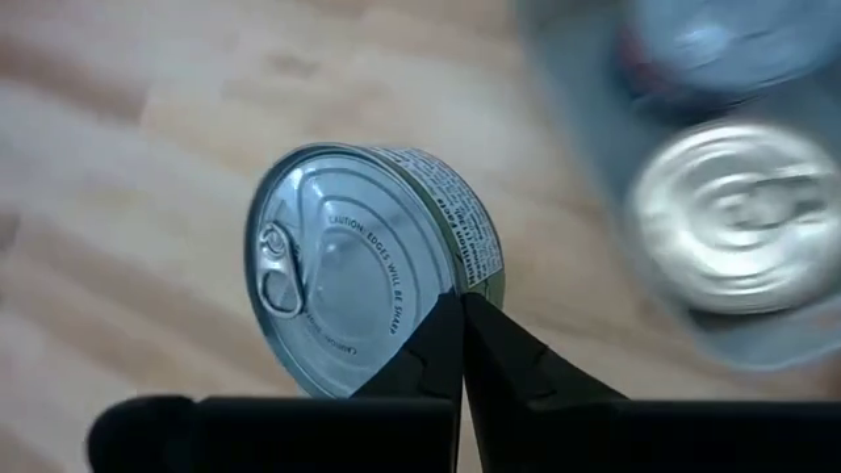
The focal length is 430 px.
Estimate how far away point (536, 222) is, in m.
0.25
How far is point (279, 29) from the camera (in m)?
0.30
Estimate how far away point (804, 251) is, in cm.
18.1
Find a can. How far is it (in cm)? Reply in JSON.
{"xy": [372, 238], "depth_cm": 12.3}
